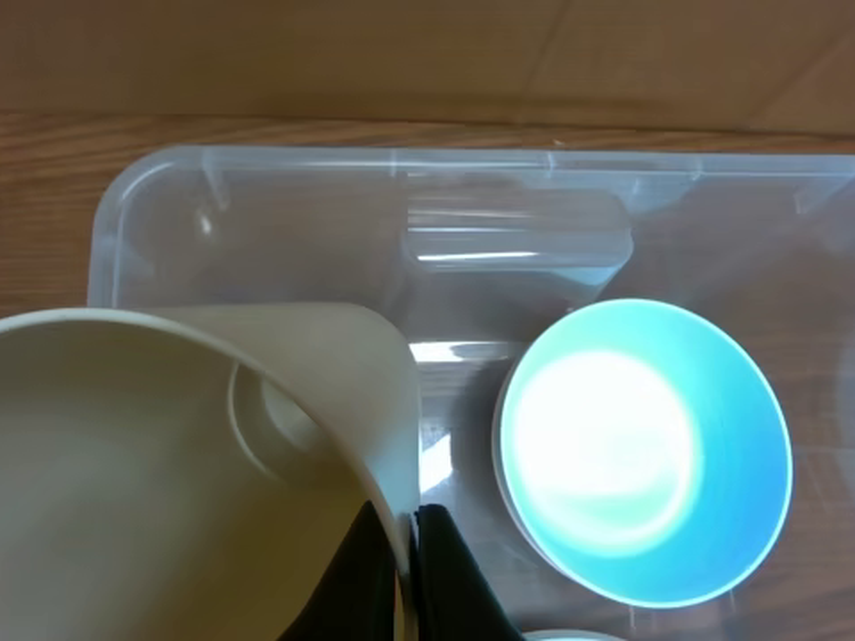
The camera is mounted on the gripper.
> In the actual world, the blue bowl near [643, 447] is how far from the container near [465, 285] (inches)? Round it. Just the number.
4
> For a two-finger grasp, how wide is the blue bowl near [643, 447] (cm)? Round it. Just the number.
12
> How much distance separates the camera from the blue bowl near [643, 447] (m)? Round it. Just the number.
0.26
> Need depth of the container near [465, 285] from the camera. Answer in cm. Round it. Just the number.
25
